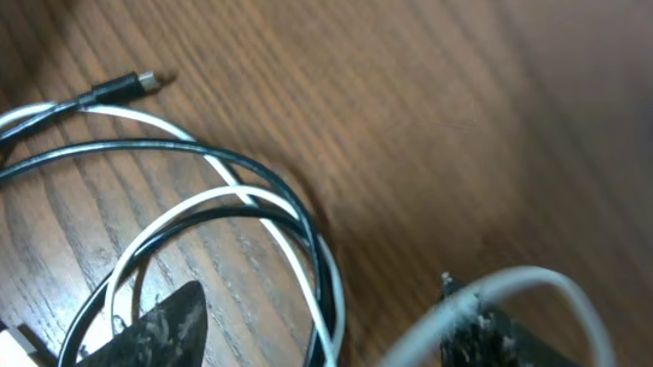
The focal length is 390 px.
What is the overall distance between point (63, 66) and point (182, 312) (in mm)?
144

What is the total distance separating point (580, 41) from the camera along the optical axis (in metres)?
0.173

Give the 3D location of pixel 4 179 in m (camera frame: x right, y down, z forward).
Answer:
(-0.133, -0.001, 0.156)

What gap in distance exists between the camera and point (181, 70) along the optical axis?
0.167 meters

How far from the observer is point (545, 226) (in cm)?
15.9

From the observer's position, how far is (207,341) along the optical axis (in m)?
0.150

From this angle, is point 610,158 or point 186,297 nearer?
point 186,297

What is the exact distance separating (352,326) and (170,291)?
73mm

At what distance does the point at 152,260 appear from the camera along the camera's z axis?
0.154 meters

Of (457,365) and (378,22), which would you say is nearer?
(457,365)

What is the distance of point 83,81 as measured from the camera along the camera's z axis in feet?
0.544

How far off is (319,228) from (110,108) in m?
0.102

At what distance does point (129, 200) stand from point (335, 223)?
0.085 meters

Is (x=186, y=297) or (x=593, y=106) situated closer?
(x=186, y=297)

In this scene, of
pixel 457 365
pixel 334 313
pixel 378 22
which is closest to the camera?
pixel 457 365

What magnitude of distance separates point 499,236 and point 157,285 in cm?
13.8

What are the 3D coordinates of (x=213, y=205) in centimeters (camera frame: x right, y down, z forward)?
(-4.6, 0.9, 15.8)

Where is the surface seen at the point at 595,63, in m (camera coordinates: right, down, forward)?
(0.117, -0.052, 0.171)

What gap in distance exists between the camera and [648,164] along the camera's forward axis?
0.539 ft

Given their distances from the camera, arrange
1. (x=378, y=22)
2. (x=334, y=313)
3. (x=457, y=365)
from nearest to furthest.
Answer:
(x=457, y=365)
(x=334, y=313)
(x=378, y=22)

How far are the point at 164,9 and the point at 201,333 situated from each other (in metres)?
0.146

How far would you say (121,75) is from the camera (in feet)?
0.547

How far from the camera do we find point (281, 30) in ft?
0.562
